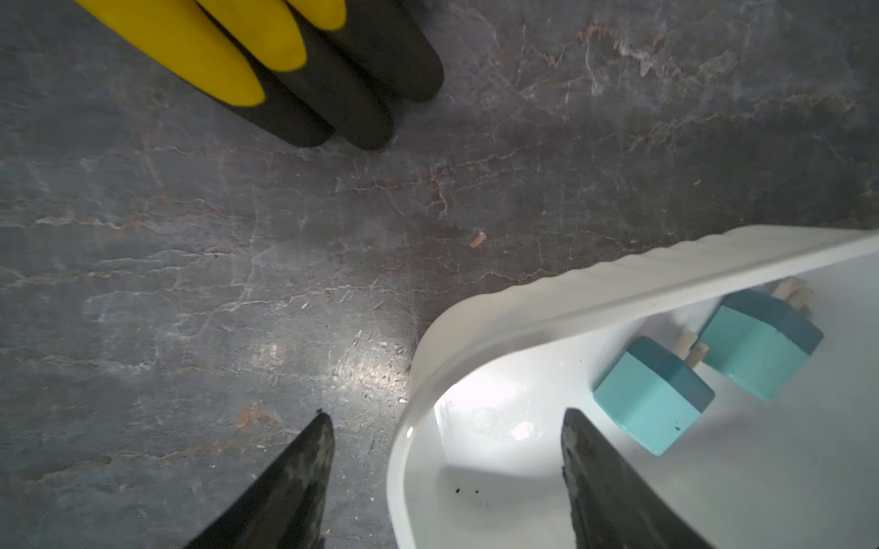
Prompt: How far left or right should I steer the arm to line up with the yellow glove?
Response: Left: 6.5 cm

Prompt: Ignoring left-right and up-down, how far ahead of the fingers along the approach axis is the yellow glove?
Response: Roughly 5.9 cm

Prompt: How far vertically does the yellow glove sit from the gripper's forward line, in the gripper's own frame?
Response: Up: 10.2 cm

